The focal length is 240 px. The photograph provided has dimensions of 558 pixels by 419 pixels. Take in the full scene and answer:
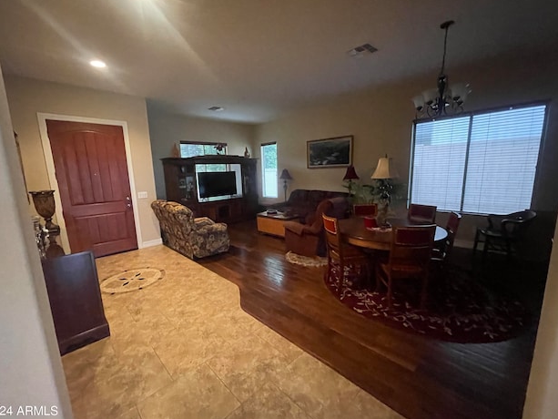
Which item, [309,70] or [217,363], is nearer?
[217,363]

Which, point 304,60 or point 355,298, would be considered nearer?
point 355,298

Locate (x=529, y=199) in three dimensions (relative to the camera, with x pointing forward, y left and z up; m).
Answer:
(3.45, -3.58, 0.15)

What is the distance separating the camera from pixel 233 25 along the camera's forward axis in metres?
2.37

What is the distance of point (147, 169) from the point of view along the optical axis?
4488 mm

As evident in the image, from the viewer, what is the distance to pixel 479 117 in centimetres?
372

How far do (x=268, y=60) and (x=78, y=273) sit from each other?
124 inches

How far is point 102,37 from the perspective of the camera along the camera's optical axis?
8.05ft

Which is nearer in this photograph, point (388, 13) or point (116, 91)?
point (388, 13)

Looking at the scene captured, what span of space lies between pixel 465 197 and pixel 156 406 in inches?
189

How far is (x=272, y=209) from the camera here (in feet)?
20.4

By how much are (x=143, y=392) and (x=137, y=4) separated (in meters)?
3.01

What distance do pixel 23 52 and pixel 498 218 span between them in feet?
21.3

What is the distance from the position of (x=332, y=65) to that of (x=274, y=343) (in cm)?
352

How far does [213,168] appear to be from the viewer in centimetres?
631

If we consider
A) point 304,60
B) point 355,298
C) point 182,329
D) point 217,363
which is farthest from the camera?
point 304,60

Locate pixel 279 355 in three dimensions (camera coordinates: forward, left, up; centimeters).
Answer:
(186, 0, -115)

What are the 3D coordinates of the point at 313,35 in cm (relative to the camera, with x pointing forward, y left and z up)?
(258, -37, 187)

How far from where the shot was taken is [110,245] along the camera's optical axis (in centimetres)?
420

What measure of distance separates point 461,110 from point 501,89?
471 mm

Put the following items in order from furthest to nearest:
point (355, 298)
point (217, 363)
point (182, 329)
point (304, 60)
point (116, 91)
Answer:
point (116, 91) → point (304, 60) → point (355, 298) → point (182, 329) → point (217, 363)

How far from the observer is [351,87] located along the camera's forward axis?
4.33m

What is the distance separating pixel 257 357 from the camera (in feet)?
6.05
